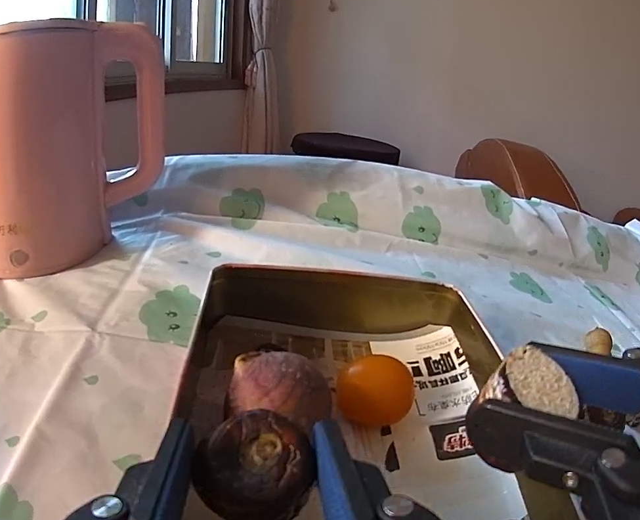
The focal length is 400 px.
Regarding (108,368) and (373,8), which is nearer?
(108,368)

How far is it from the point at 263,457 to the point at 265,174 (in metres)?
0.35

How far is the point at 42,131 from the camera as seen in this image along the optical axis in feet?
0.80

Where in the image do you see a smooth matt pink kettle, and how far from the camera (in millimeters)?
(41, 143), 247 millimeters

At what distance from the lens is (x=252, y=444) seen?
4.08 inches

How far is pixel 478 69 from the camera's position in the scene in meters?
2.17

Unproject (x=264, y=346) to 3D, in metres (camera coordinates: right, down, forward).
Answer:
(-0.032, 0.050, 0.228)

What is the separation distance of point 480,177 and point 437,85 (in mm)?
873

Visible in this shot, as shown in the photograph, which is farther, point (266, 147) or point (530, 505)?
point (266, 147)

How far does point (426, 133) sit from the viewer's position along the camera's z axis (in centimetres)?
240.5

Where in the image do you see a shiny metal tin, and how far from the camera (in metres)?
(333, 291), 0.240 metres

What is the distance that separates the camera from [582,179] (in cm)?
222.8

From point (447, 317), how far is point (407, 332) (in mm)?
29

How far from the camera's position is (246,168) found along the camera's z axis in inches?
16.37

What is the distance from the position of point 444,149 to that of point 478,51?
698 millimetres

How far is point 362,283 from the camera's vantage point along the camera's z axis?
239 millimetres

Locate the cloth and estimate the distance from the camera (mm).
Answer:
[54,353], 194 mm

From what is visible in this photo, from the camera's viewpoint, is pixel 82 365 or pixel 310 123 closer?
pixel 82 365

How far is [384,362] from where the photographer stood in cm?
18.6

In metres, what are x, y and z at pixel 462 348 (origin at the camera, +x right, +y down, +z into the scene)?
(0.085, 0.049, 0.222)
